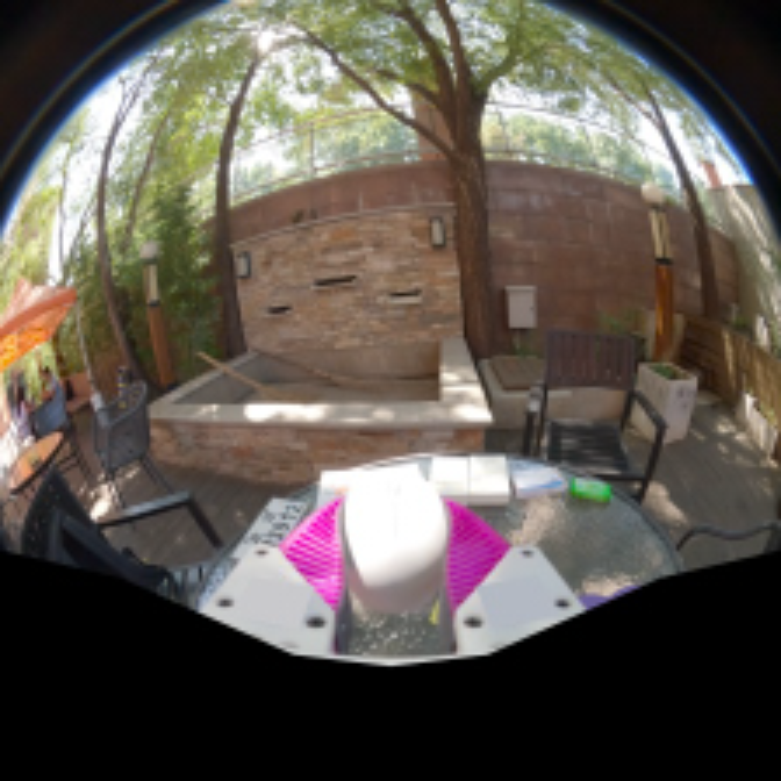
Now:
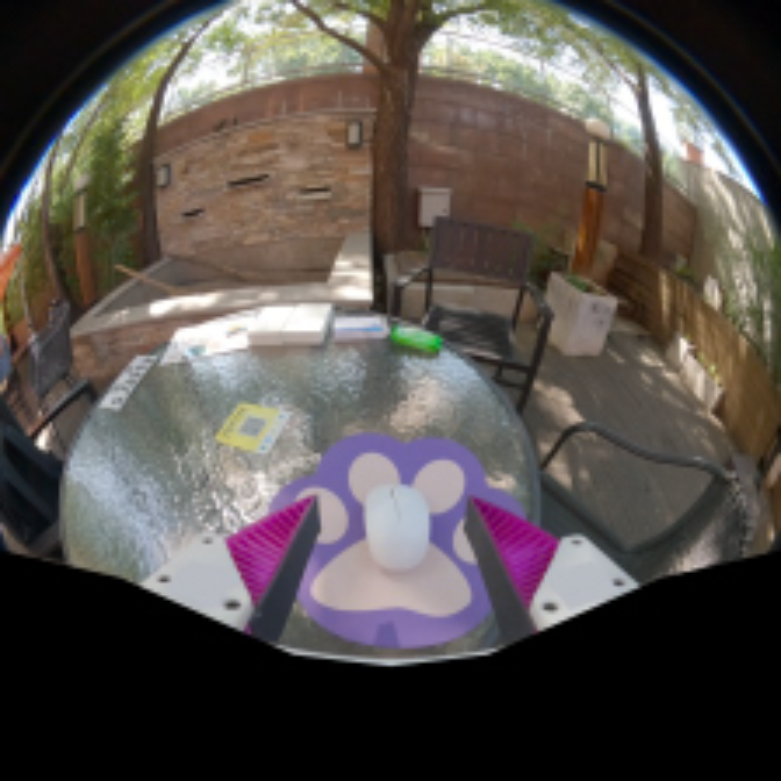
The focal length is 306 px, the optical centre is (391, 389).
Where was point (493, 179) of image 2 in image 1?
[570, 269]
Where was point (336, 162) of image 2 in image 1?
[423, 263]
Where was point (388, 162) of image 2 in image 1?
[474, 262]
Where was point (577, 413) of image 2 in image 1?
[672, 504]
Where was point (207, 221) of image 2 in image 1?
[295, 320]
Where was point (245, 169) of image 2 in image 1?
[331, 268]
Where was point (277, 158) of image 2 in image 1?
[363, 258]
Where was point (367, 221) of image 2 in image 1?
[460, 326]
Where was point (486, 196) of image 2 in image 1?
[566, 289]
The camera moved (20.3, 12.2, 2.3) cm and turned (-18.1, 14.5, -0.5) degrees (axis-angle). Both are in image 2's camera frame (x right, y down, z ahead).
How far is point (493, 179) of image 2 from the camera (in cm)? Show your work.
Match in image 1: (570, 269)
Lens distortion: too large to triangulate
Depth ≈ 269.3 cm
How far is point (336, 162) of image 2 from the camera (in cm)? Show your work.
Match in image 1: (423, 263)
Lens distortion: too large to triangulate
Depth ≈ 234.7 cm
